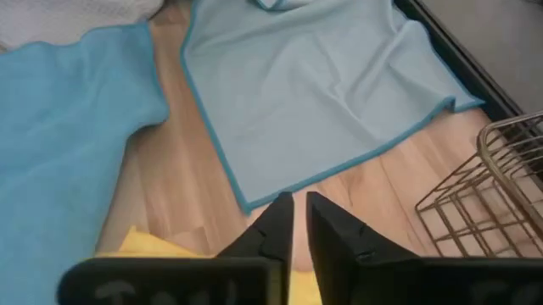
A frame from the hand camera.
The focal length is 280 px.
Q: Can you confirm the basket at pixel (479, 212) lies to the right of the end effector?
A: yes
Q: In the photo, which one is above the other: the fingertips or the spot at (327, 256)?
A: the fingertips
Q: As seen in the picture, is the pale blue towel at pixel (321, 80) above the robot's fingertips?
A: yes
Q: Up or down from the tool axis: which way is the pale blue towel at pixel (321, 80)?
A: up
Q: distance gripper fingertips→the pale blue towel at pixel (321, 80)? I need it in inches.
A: 9.9 inches
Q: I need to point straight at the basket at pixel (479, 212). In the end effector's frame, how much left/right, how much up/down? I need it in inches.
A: right by 7.7 inches and down by 3.7 inches
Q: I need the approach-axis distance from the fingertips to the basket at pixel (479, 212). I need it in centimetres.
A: 14.0 centimetres
